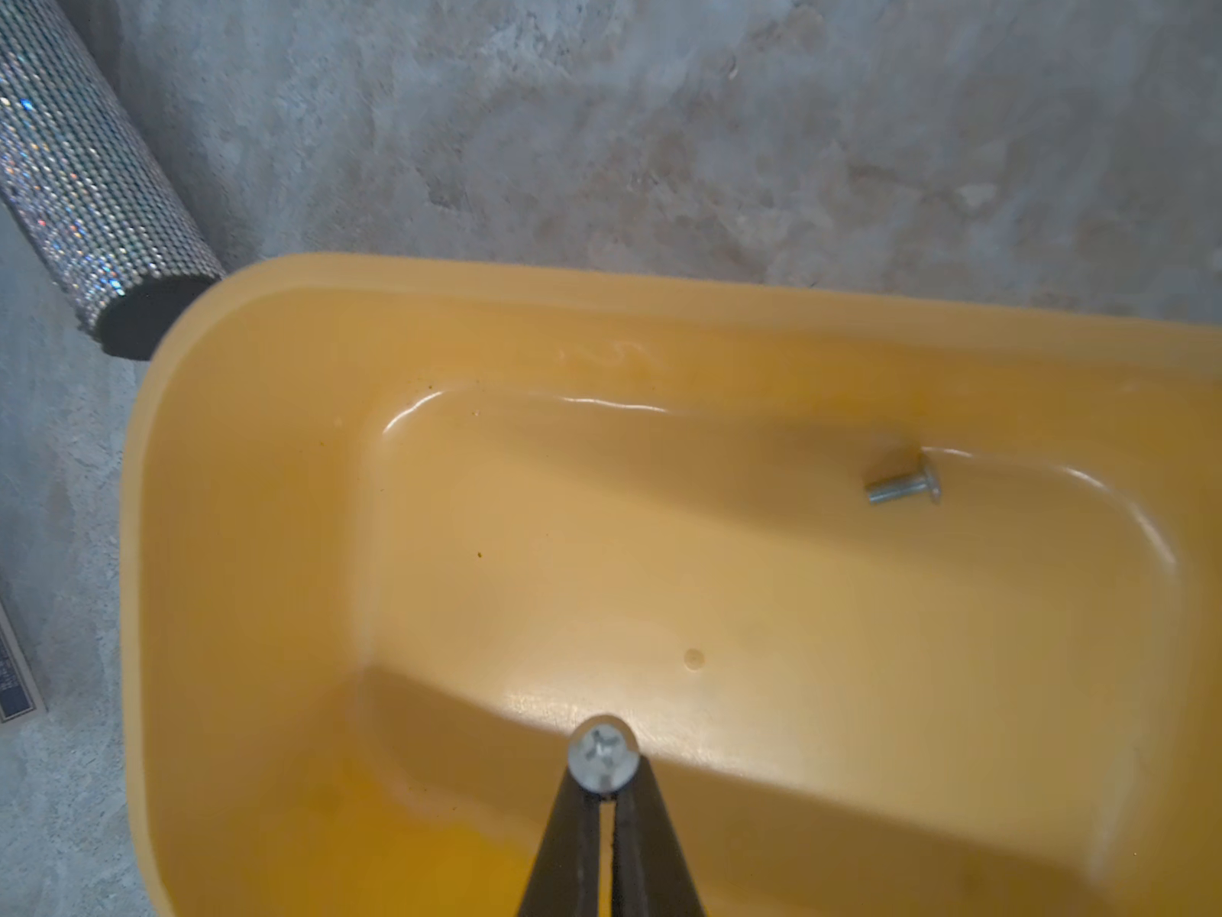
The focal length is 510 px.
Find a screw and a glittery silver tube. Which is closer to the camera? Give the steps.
Screw: at (603, 759), depth ≈ 8.5 cm
Glittery silver tube: at (38, 112), depth ≈ 14.5 cm
Compare the depths: 8.5 < 14.5
Closer: screw
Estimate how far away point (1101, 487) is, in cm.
12.0
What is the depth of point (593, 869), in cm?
6.7
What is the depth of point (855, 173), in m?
0.129
